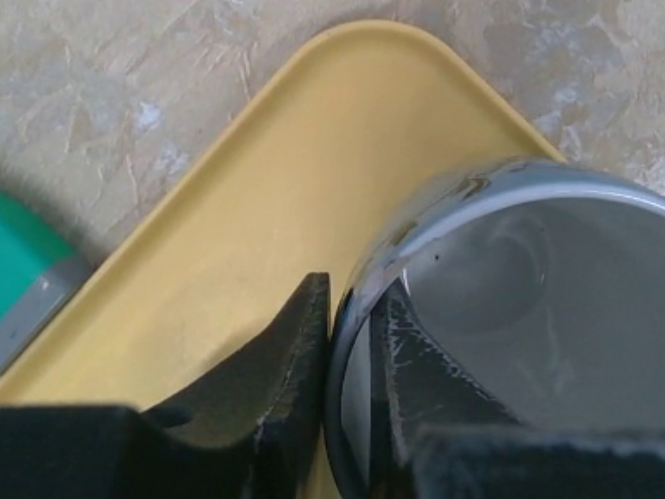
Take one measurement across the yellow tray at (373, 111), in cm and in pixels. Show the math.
Physical size ≈ 17.2 cm
Opposite edges: (16, 362), (476, 74)
Size in the image = √((476 − 16)² + (362 − 74)²) = 543 px
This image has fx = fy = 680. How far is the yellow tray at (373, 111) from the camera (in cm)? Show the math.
Distance from the camera = focal length × physical size ÷ size in the image = 680 × 17.2 ÷ 543 = 21.5 cm
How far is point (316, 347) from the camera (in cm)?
9.9
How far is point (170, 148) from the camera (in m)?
0.22
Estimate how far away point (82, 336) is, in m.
0.22
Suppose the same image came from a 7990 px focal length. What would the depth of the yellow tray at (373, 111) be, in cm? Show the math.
Distance from the camera = focal length × physical size ÷ size in the image = 7990 × 17.2 ÷ 543 = 253.1 cm
